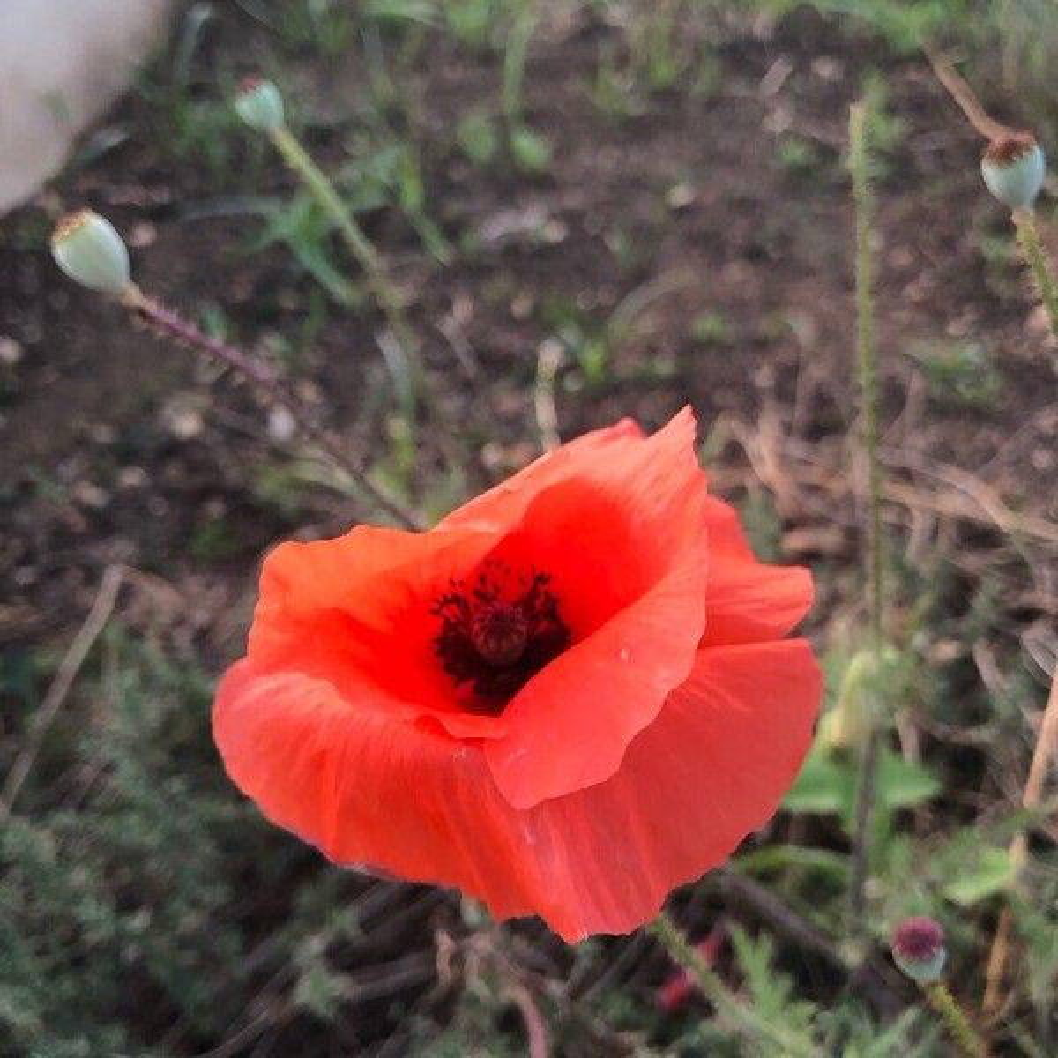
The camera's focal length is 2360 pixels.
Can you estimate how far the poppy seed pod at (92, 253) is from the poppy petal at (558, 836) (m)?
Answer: 0.103
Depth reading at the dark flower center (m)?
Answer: 0.310
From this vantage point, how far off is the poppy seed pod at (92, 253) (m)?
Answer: 0.319
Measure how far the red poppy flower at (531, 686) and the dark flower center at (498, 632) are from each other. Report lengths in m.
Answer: 0.018
